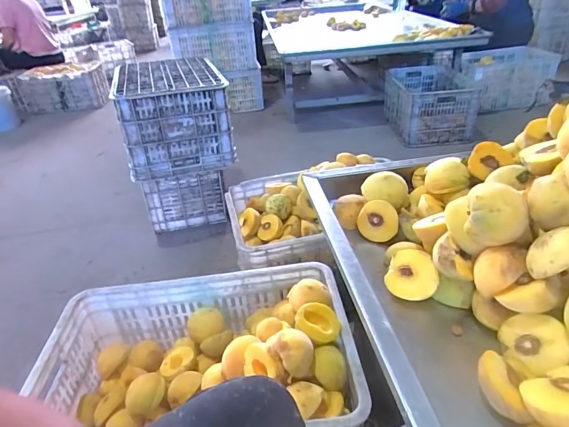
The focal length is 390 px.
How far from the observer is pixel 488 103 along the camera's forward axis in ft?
7.825

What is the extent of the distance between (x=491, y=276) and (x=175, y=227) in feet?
3.937

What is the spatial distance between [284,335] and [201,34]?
2335mm

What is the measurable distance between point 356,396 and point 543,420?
0.267 m

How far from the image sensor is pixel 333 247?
0.564 meters

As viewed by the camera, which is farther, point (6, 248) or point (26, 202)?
point (26, 202)

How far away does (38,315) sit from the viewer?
1167 mm

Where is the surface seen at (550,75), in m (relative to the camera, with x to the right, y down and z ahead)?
(1.474, -0.767, 2.180)

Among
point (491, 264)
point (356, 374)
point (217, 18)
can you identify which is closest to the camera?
point (491, 264)

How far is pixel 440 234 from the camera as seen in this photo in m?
0.547

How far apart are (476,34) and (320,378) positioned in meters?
2.139

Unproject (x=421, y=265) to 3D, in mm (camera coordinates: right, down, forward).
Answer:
(190, 72, 545)

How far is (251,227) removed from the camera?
3.431ft

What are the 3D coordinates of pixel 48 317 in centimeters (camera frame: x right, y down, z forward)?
(-69.3, 30.5, 115.5)

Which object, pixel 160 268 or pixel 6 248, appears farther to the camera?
pixel 6 248

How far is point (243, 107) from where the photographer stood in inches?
105.27

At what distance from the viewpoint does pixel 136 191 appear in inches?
67.73

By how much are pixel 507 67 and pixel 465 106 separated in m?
0.673

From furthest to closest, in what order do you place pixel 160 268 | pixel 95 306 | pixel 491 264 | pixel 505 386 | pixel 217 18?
1. pixel 217 18
2. pixel 160 268
3. pixel 95 306
4. pixel 491 264
5. pixel 505 386

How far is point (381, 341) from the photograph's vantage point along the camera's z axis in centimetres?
42.9

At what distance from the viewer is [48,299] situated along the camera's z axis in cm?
120.6

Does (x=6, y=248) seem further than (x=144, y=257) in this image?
Yes

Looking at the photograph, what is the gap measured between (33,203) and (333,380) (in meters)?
1.944
